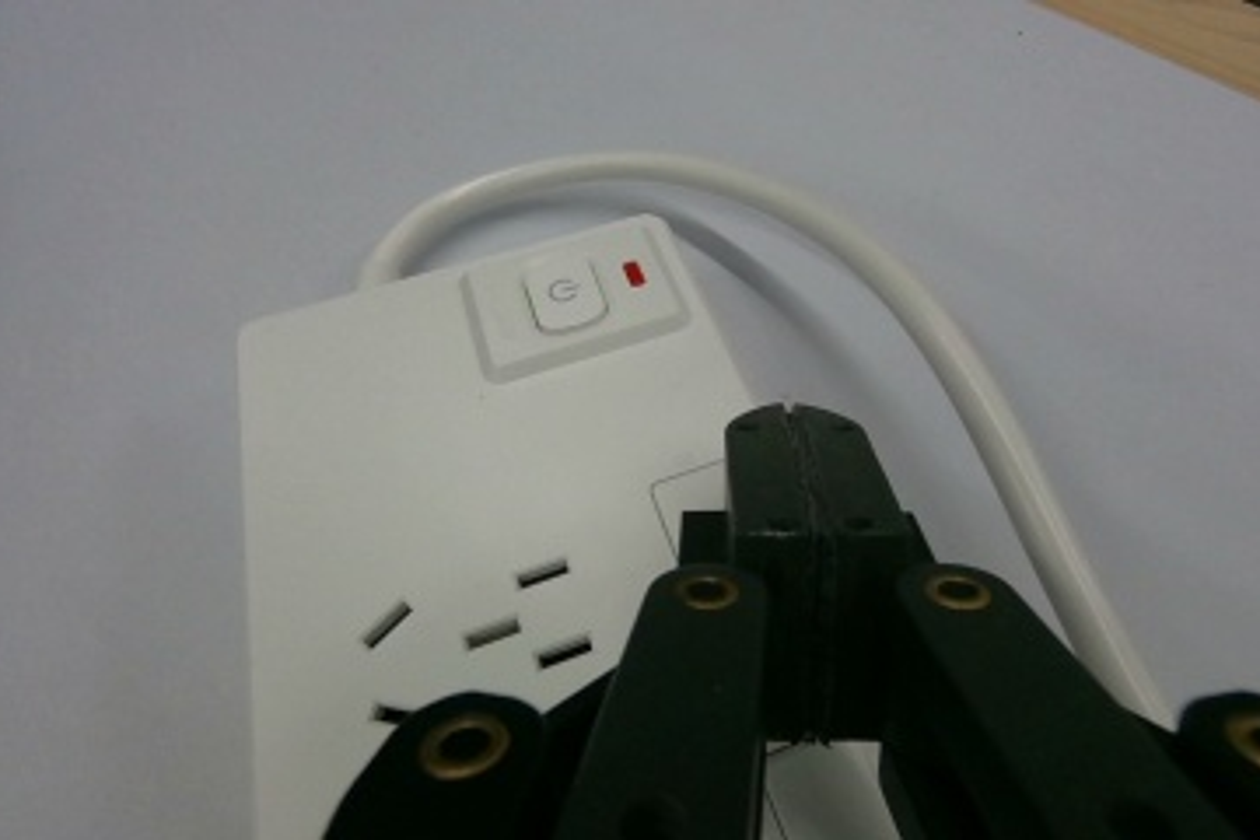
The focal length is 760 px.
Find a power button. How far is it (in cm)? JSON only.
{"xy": [561, 285], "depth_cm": 14.3}
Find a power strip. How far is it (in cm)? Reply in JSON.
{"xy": [491, 404], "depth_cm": 13.1}
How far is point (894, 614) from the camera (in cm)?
7.0
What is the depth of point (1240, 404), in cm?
16.0
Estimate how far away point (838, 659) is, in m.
0.076
